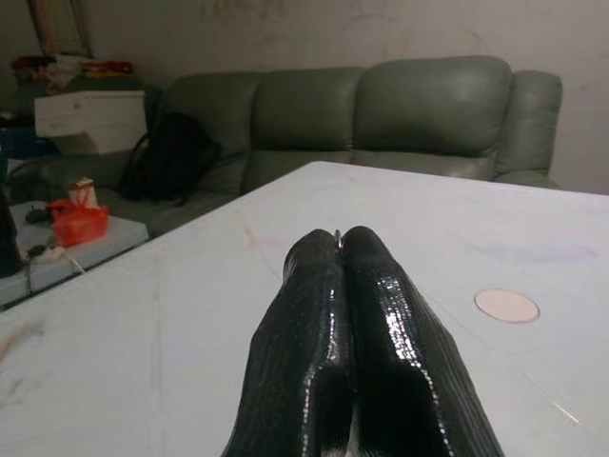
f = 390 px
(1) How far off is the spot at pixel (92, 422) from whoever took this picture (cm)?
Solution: Roughly 23.7 cm.
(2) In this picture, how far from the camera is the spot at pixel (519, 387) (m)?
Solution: Roughly 0.249 m.
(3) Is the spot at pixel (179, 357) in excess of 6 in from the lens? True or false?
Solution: True.
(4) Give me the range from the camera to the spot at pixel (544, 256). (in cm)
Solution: Roughly 41.4 cm.
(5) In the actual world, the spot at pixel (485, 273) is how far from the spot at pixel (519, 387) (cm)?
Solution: Roughly 15.1 cm.
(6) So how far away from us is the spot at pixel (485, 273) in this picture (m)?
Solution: Roughly 0.383 m.
